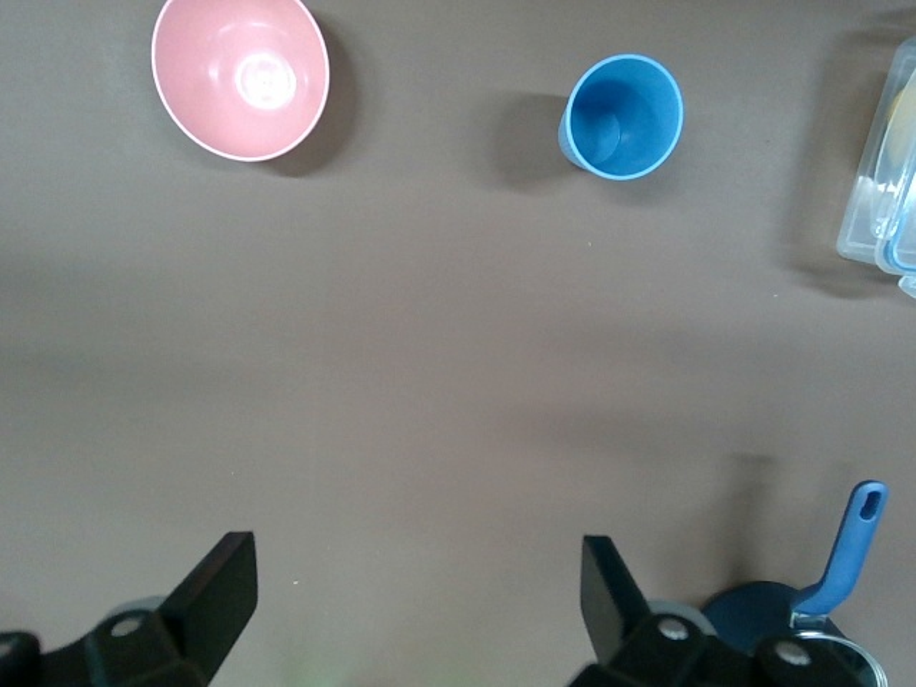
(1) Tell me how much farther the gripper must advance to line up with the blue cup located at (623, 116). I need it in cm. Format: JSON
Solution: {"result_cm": 34.0}
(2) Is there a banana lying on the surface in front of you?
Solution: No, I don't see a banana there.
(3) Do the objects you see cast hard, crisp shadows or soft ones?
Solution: They cast soft, blurry-edged shadows on the surface.
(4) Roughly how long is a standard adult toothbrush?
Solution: A standard adult toothbrush is roughly 19 centimetres long.
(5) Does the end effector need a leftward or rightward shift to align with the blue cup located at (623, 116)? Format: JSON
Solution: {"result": "right"}
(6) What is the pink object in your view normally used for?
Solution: It's a bowl, normally used for holding or serving food.
